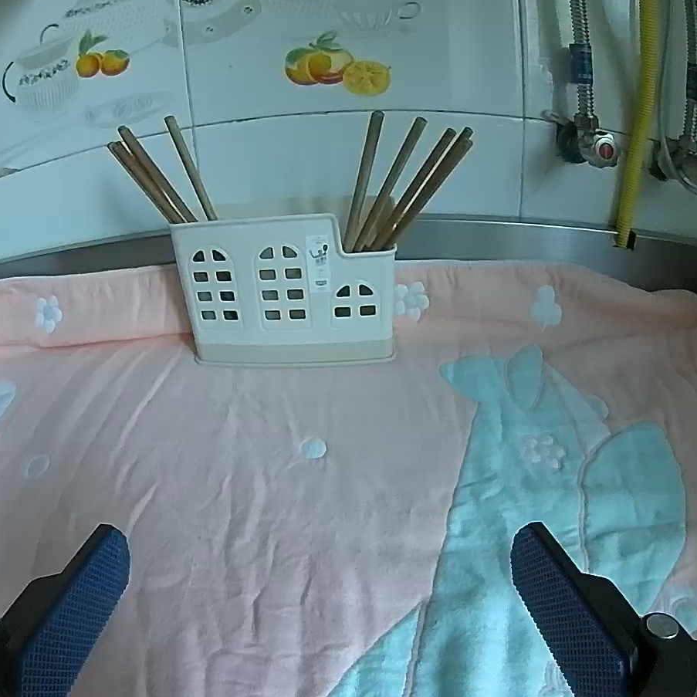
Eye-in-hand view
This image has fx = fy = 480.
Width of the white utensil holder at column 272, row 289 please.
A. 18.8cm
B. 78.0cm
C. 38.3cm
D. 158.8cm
A
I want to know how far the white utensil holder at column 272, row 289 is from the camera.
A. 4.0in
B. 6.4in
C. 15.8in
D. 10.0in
C
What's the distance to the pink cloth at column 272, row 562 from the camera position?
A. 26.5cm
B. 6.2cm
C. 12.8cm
A
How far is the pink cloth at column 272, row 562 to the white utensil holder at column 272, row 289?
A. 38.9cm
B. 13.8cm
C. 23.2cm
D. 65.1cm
C
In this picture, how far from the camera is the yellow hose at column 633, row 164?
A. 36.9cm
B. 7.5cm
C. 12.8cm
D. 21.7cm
A
